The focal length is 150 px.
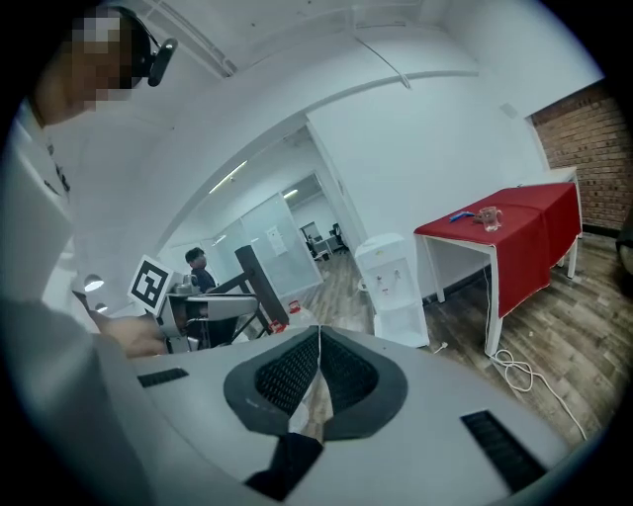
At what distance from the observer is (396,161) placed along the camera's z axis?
0.977 meters

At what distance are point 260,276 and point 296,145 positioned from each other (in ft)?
9.571

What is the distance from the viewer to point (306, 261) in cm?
338.2

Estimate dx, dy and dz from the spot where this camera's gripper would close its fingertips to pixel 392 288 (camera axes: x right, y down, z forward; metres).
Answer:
(0.445, 0.134, 0.704)

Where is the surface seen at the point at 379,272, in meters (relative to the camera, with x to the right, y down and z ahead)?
(0.345, 0.090, 0.792)

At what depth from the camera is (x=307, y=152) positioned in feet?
9.213

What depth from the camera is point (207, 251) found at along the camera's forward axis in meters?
3.544

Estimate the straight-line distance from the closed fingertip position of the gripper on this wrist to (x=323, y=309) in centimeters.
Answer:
214.2

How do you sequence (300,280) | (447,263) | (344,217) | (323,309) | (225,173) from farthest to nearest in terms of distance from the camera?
1. (300,280)
2. (344,217)
3. (323,309)
4. (225,173)
5. (447,263)

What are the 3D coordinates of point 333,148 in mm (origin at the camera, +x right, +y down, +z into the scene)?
(134, -886, 1065)

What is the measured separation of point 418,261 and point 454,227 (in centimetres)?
47.4

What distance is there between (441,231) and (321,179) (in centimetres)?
266.5

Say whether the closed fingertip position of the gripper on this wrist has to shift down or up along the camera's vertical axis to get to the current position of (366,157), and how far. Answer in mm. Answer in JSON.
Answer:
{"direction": "up", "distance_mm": 837}

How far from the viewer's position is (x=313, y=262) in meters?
3.367

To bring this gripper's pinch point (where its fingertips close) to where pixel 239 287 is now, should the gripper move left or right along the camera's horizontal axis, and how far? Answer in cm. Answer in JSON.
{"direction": "left", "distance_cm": 70.6}

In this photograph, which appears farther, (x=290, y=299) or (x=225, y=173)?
(x=290, y=299)

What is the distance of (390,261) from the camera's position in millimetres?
751

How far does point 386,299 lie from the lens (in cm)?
84.3

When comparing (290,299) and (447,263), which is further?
(290,299)

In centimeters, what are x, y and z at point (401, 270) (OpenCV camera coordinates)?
(45.6, 7.7, 74.9)

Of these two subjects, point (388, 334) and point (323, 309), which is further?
point (323, 309)

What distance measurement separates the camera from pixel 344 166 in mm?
1081

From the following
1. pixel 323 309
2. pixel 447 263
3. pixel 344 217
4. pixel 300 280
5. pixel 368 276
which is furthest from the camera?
pixel 300 280

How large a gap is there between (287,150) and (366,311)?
3.433 metres

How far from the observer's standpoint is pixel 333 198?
291.5cm

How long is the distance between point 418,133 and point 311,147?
2.509 metres

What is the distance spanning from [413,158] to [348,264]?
9.522 feet
